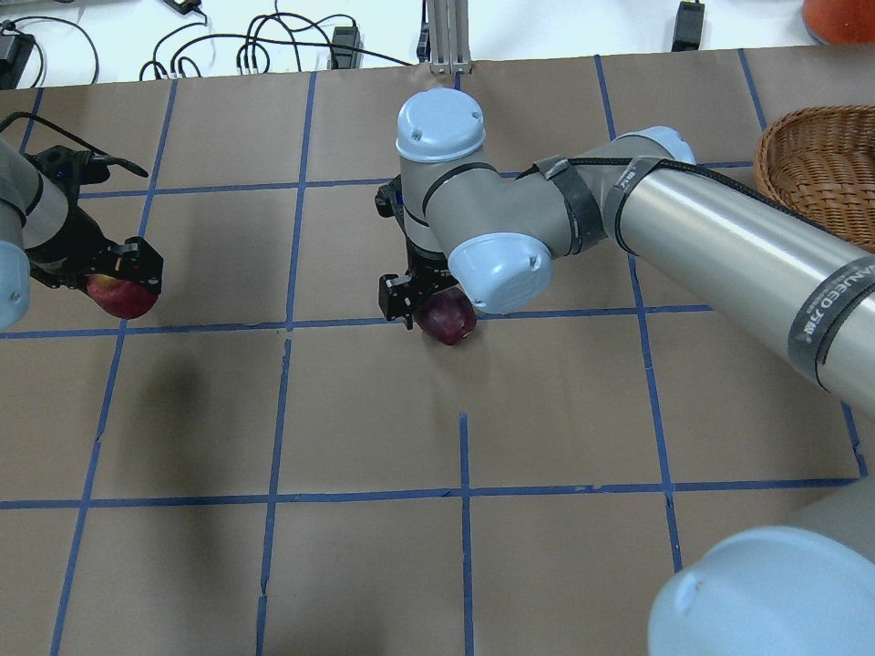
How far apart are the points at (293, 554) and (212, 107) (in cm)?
74.9
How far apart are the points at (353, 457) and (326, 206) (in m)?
0.395
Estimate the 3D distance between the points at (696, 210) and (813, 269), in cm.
10.0
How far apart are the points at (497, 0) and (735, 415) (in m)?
0.909
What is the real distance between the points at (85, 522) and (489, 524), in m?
0.507
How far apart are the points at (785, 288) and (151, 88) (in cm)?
109.0
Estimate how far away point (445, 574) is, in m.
0.746
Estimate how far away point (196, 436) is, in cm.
83.3
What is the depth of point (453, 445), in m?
0.808
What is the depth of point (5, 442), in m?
0.842
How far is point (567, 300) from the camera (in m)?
0.885
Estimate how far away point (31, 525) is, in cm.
79.8
